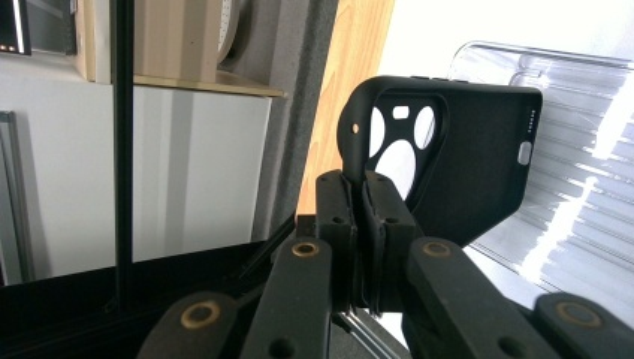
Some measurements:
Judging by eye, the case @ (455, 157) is 14 cm from the camera.
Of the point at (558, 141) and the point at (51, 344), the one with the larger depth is the point at (51, 344).
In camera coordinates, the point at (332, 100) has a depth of 37 cm.
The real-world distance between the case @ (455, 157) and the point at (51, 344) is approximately 119 cm.
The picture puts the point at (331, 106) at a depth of 38 cm.
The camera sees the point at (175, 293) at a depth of 115 cm.
